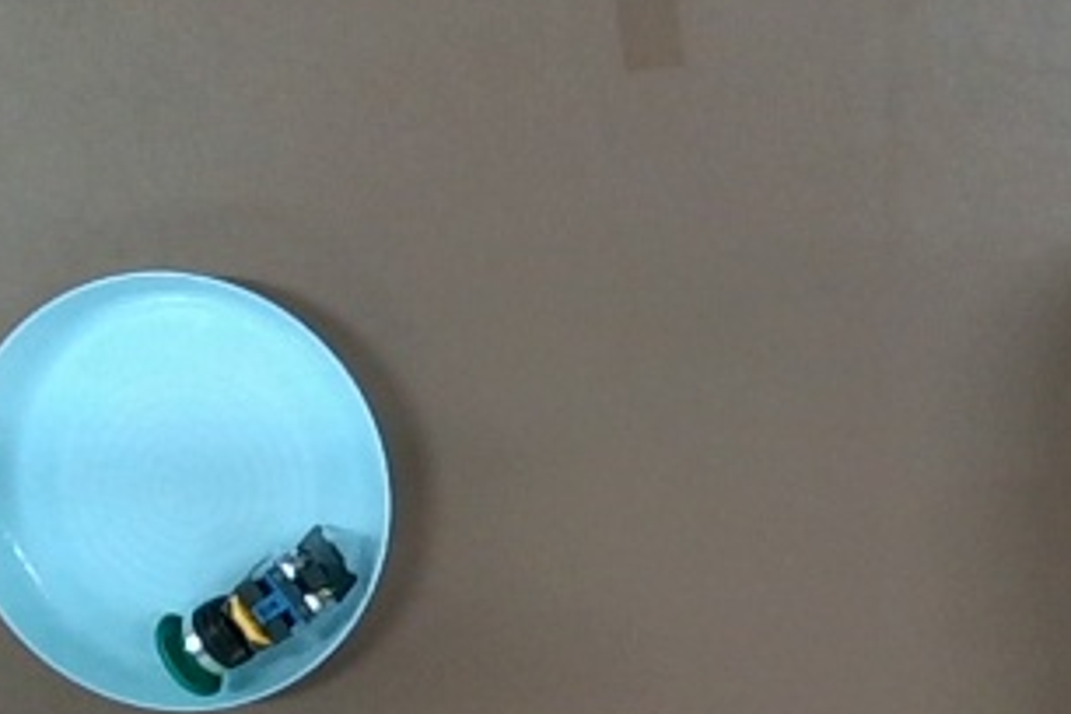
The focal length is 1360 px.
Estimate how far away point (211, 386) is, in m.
0.563
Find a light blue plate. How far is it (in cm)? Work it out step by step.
Location: (159, 428)
Edges: (173, 274), (173, 708)
Apparent size = 708 - 274 = 434 px
Real size: about 18.1 cm
Distance from the camera = focal length * real size / apparent size = 1360 * 18.1 / 434 = 56.7 cm
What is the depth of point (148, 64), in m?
0.550
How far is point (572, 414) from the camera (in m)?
0.556
